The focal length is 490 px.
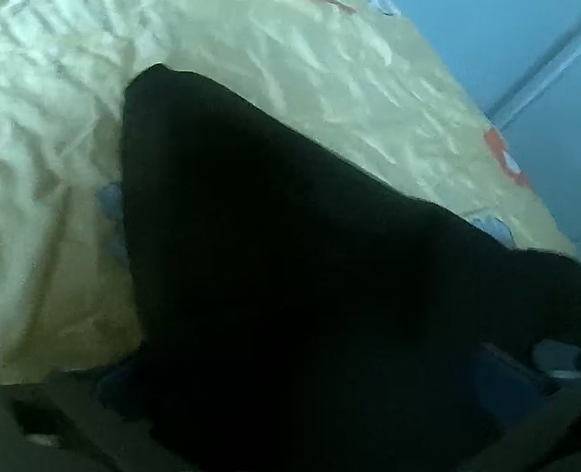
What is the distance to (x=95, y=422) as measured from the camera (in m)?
0.079

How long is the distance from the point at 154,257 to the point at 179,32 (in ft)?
0.552

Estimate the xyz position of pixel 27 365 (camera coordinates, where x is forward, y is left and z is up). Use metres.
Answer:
(0.114, 0.071, -0.034)

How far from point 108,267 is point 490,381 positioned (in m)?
0.119

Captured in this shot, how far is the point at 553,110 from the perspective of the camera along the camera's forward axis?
83.3cm

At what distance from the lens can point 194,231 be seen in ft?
0.546

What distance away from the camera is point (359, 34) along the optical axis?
1.487 ft

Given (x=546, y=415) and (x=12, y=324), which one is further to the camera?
(x=12, y=324)

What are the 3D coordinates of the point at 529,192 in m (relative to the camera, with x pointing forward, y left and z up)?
(0.493, -0.260, 0.049)

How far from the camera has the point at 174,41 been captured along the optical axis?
0.840 ft

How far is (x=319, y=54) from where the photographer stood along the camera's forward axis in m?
0.364

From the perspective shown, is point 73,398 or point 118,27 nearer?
point 73,398

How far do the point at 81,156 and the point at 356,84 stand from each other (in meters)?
0.255

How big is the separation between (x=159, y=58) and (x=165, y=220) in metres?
0.118

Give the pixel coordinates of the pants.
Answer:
(283, 263)

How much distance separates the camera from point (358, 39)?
44.4 centimetres

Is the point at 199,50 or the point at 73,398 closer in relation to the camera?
the point at 73,398

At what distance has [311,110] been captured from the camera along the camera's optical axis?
0.298 m
